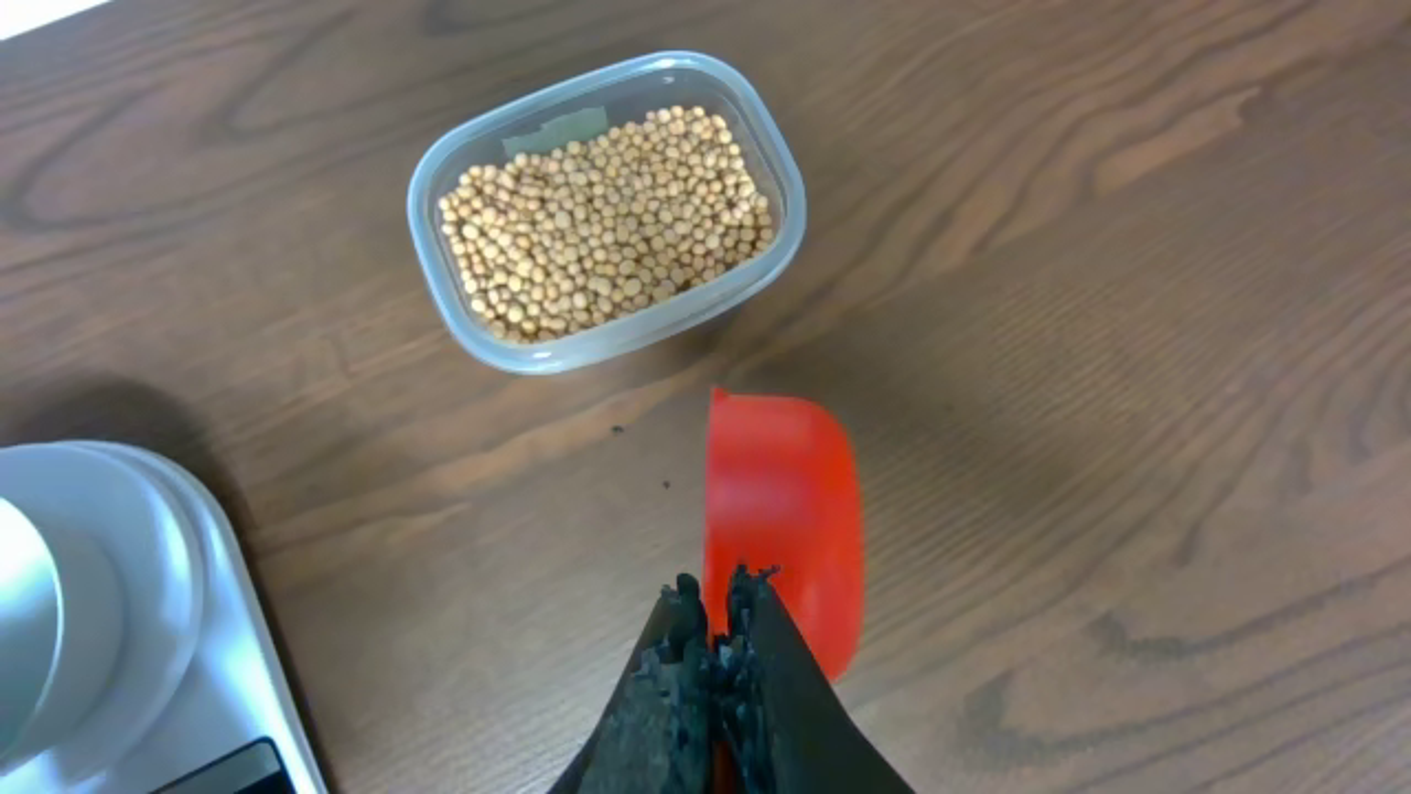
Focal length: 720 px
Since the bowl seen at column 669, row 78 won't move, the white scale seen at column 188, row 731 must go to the right in the image to meet it.
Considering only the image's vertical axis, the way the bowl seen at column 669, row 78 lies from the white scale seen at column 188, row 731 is up.
